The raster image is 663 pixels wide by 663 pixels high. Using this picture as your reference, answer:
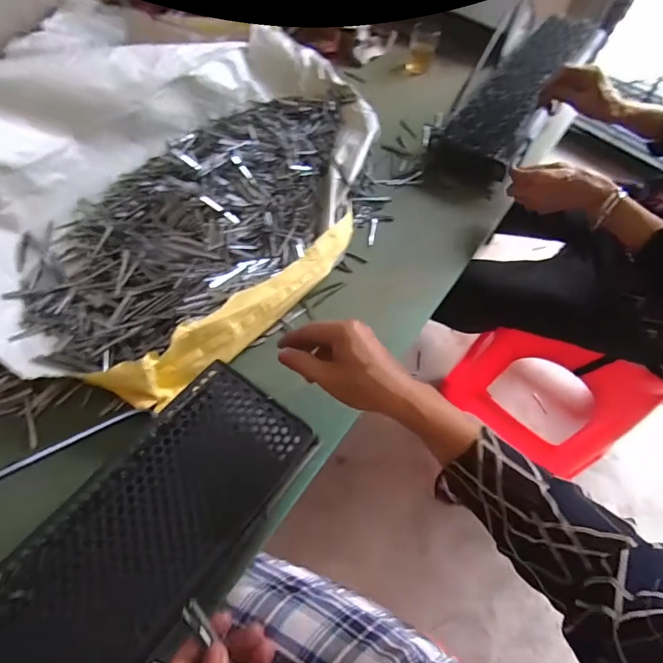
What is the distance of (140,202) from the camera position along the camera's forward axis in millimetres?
643

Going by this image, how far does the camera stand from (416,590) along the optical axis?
40.72 inches

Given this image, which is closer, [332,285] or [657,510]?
[332,285]

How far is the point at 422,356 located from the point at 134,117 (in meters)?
0.941

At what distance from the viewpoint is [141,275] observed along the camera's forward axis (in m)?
0.591

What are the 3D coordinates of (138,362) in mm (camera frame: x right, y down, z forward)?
(-213, 35, 476)

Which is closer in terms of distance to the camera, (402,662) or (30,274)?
(402,662)

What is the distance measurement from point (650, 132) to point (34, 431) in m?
1.096

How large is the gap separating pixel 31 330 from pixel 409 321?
0.502m

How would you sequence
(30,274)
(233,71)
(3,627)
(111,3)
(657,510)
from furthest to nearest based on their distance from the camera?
1. (657,510)
2. (111,3)
3. (233,71)
4. (30,274)
5. (3,627)

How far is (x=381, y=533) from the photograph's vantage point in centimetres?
109.4

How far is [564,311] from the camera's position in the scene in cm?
80.5

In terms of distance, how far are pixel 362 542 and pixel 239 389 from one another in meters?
0.808

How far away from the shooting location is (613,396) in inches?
32.50

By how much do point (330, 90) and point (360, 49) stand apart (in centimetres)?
22.4

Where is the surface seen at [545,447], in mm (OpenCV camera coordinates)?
(505, 274, 1016)

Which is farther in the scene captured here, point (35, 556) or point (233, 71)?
point (233, 71)

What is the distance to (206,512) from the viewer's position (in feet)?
1.346

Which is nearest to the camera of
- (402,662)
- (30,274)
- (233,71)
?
(402,662)

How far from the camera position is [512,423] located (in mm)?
1028

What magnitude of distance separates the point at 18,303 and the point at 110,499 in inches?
13.59

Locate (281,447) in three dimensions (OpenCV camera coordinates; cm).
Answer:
(-5.3, 12.2, 45.3)

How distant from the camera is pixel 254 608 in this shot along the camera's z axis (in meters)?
0.447
